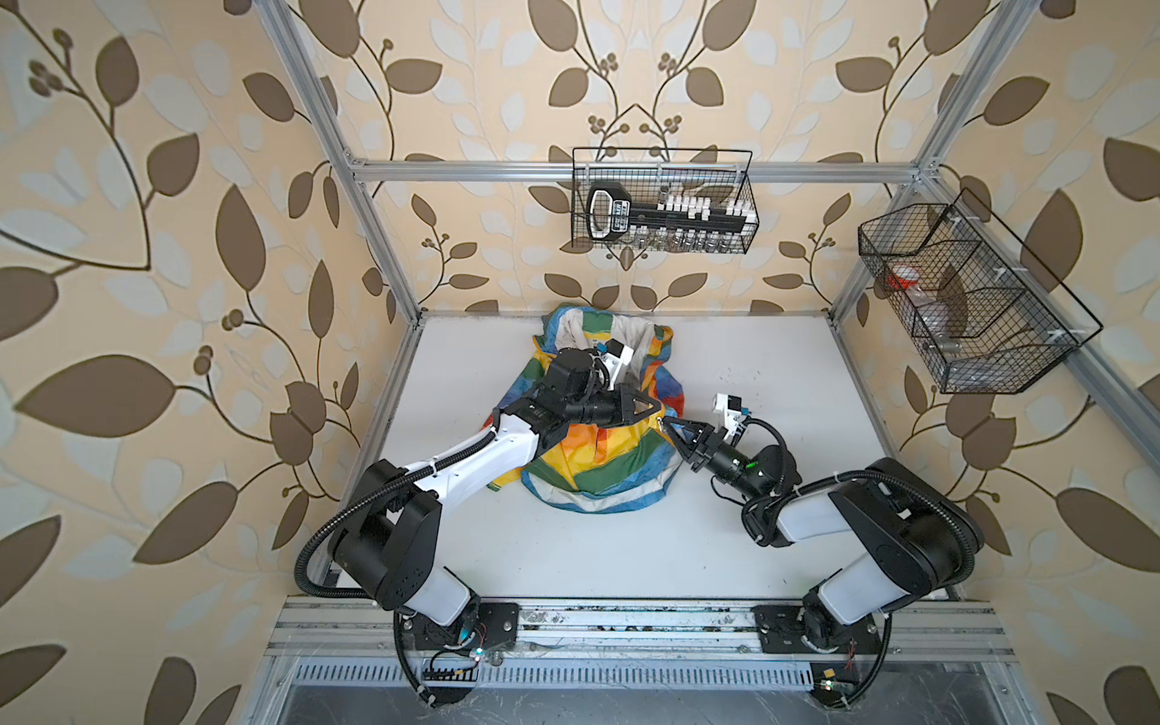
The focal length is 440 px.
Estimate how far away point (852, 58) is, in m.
0.78
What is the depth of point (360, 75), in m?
0.81
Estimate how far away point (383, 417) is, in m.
1.07
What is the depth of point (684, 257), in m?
1.12
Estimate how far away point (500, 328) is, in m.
1.20
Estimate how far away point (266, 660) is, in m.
0.73
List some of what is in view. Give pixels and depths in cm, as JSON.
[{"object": "rainbow coloured jacket white lining", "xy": [632, 466], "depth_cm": 92.4}, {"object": "red lidded clear container", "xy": [905, 277], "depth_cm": 81.9}, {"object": "black white tool in basket", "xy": [611, 211], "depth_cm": 84.4}, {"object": "aluminium frame rails", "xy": [943, 661], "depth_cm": 76.1}]
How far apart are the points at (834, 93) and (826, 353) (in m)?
0.60
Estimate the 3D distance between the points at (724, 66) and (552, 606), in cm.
100.8
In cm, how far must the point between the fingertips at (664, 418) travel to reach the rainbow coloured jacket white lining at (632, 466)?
18.3
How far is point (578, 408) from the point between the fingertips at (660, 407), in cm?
16.7
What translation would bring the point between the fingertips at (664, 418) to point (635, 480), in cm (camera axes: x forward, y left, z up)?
11.2, 4.1, -14.1
